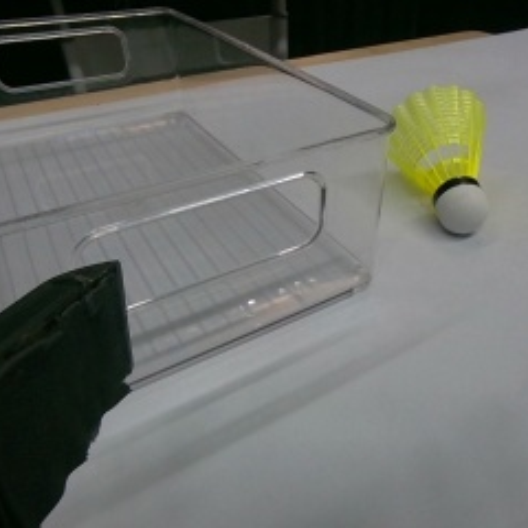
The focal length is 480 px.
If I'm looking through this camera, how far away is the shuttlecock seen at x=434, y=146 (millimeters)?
Maybe 268 mm.

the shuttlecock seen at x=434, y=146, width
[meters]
About 0.049 m.

